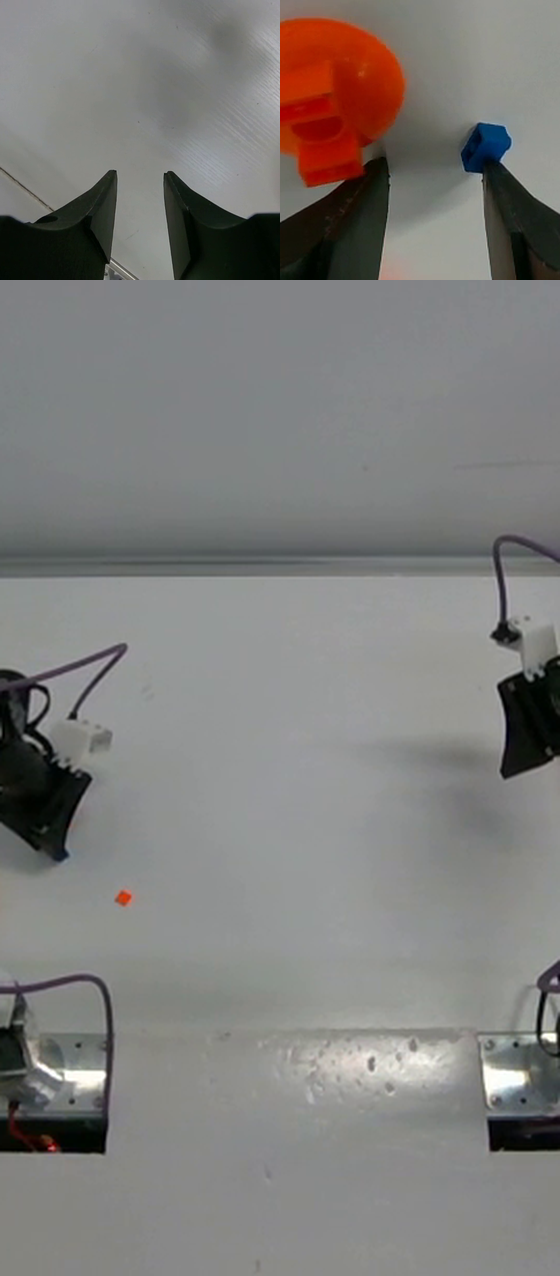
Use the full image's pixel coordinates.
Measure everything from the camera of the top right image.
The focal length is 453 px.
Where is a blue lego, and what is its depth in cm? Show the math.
Position in the image: (485, 146)
Endpoints: (466, 172), (501, 125)
Apparent size = sqrt((501 - 466)^2 + (172 - 125)^2) = 59 px
Physical size: about 2.0 cm
Depth = focal length * physical size / apparent size = 453 * 2.0 / 59 = 15.4 cm
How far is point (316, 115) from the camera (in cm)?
10.8
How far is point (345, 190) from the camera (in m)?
0.114
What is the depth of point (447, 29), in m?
0.118
